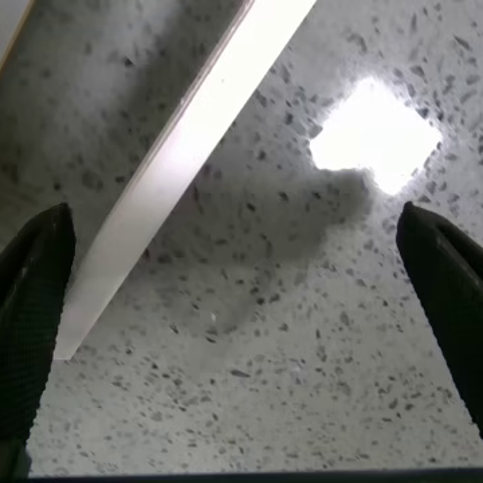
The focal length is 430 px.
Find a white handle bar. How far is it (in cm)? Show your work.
Location: (183, 148)
Opposite edges: (148, 154), (189, 182)
Size in the image = sqrt((189 - 148)^2 + (182 - 154)^2) = 50 px
Real size: about 1.3 cm
Depth = focal length * real size / size in the image = 430 * 1.3 / 50 = 11.2 cm
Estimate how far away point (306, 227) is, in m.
0.146
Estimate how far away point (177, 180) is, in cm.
11.2
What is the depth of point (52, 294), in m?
0.102
